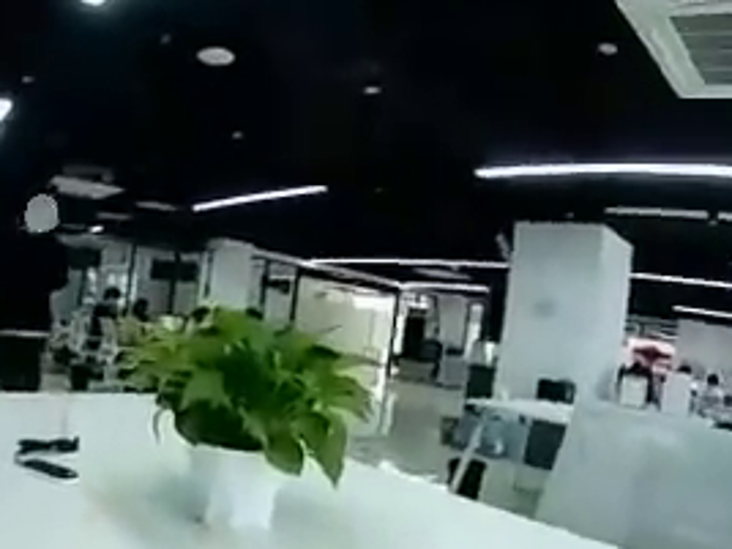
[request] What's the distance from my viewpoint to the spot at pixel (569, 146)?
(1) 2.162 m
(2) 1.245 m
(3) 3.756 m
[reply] 3
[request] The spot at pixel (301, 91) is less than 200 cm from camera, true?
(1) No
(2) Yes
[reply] 1
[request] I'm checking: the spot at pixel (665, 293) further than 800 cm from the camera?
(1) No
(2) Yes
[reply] 1
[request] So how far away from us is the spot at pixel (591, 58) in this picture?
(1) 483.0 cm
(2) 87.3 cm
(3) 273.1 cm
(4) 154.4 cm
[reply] 3
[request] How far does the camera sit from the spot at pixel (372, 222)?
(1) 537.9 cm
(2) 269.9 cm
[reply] 1
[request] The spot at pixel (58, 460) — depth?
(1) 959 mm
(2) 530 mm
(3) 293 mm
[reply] 1
